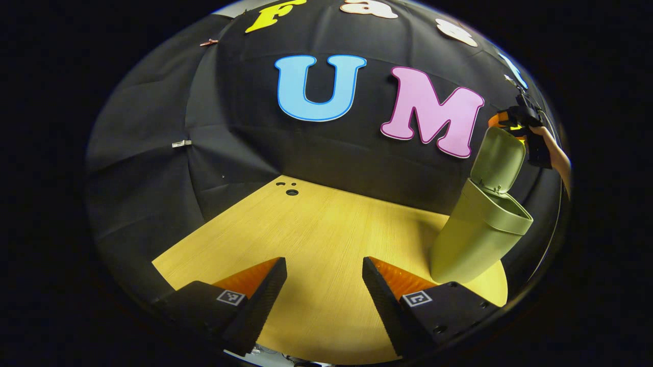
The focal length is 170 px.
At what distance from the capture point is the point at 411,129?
0.466 m

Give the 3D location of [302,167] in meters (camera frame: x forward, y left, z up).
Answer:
(0.697, 0.103, 0.107)

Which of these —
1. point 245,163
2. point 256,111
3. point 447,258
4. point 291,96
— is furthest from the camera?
point 245,163

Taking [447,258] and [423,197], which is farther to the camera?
[423,197]

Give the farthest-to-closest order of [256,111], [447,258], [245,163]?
[245,163], [256,111], [447,258]

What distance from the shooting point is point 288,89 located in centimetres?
49.3

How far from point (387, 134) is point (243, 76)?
0.668 m

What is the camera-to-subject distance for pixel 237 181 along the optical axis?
741 millimetres

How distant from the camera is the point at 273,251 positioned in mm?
388

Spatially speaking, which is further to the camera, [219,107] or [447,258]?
[219,107]

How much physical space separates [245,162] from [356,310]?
77.8 centimetres

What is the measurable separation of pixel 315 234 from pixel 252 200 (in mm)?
299

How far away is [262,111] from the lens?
57.0 centimetres

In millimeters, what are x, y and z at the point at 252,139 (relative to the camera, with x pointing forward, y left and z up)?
(660, 333, 257)

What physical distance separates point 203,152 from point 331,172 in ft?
2.013

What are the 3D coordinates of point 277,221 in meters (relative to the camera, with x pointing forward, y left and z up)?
(0.508, 0.158, -0.120)

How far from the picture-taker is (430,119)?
0.421 meters

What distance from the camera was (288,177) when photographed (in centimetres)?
81.7

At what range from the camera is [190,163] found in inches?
22.45

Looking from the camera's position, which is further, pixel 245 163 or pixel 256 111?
pixel 245 163

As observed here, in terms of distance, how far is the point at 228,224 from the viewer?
1.464ft

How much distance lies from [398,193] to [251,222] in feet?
1.877

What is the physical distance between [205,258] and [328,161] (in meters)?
0.573
